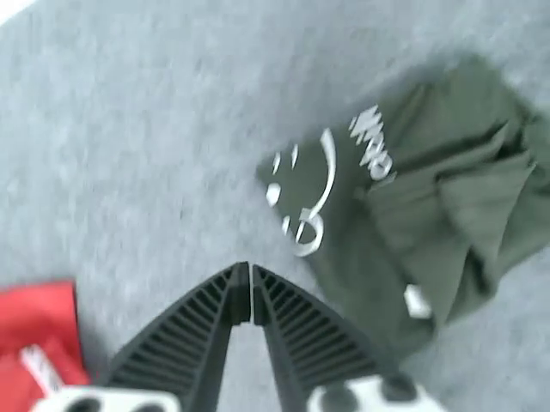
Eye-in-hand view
| distance camera to the spot at pixel (143, 55) | 30 cm |
| farther object (the spot at pixel (442, 293) | the spot at pixel (529, 373)) | the spot at pixel (529, 373) |
| which farther the spot at pixel (95, 149) vs the spot at pixel (380, 123) | the spot at pixel (95, 149) |
